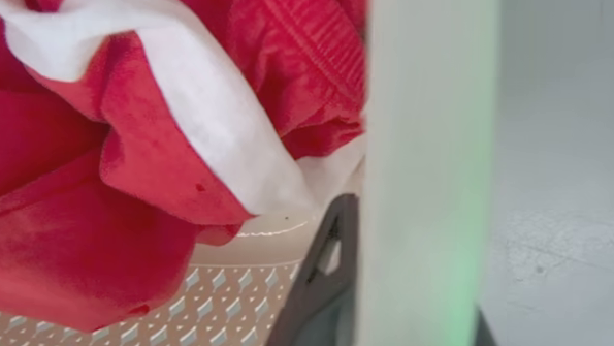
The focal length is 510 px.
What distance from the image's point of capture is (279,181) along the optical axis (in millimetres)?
164

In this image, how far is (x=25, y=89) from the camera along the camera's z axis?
0.527 ft

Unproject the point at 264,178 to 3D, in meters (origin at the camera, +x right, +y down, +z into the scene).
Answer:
(-0.013, 0.001, 0.162)

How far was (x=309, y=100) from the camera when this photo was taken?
165mm

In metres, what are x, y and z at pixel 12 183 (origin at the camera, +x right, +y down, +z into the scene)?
(-0.083, 0.003, 0.155)

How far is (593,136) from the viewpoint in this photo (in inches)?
9.82

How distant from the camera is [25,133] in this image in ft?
0.517

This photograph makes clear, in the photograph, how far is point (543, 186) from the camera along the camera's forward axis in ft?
0.881

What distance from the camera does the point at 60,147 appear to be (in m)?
0.166

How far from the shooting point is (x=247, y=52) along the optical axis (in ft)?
0.531

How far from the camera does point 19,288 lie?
15.4 cm
